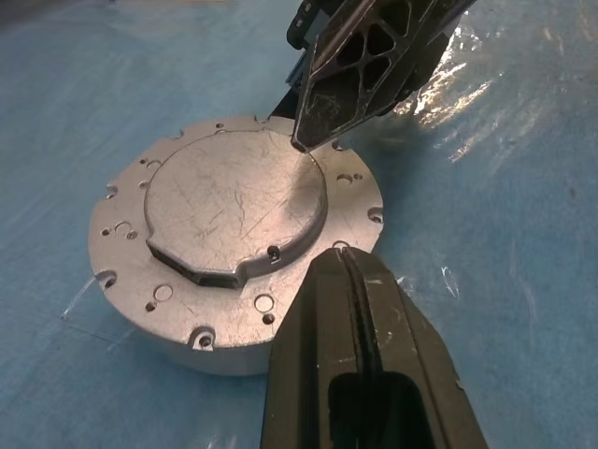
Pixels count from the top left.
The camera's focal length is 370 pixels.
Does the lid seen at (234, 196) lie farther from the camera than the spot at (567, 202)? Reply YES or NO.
NO.

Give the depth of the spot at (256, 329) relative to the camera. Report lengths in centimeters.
Depth: 11.2 cm.

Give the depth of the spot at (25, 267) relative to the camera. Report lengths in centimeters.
About 16.5 cm from the camera.

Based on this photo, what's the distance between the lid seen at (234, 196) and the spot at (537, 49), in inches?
Estimated: 9.9 in.

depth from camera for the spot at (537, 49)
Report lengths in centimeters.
It's 25.2 cm away.

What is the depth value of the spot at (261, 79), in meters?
Close to 0.258 m.

